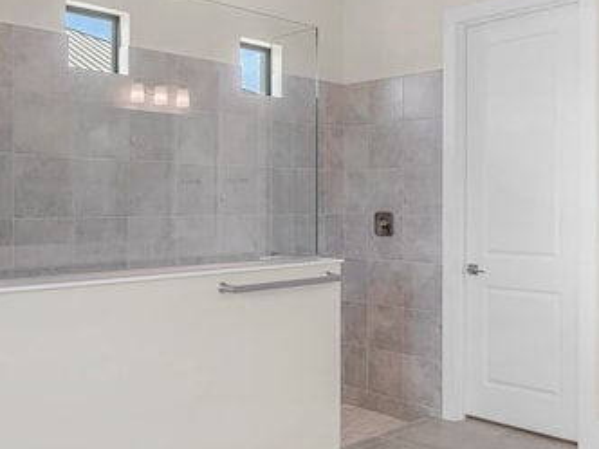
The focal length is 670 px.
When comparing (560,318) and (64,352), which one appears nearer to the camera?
(64,352)

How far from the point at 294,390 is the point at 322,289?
1.39 feet

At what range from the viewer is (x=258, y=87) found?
107 inches

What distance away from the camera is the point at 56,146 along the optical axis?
2.13 meters

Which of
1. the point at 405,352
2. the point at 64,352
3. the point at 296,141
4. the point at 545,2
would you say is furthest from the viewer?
the point at 405,352

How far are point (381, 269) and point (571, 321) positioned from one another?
1.19 meters

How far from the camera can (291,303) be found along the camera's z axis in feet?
8.76

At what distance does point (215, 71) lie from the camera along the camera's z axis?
2.54 metres

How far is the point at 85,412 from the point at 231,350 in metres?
0.58

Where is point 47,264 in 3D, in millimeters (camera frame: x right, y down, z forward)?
(-787, 124, 2098)

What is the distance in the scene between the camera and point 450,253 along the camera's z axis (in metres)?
3.87

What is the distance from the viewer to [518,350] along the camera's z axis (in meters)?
3.70

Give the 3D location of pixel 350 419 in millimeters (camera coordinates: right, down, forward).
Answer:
(317, 1195, 4113)

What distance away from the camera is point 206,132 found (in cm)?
252

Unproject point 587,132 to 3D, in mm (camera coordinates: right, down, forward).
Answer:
(1417, -453, 3276)

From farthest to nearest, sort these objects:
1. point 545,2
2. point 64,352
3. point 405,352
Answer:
1. point 405,352
2. point 545,2
3. point 64,352

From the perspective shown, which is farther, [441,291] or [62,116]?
[441,291]

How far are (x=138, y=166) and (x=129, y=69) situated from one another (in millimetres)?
336

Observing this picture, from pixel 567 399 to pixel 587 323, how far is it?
47 cm

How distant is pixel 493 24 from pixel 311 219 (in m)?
1.77

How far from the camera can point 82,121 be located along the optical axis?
2.18 meters

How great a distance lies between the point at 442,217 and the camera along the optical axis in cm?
390
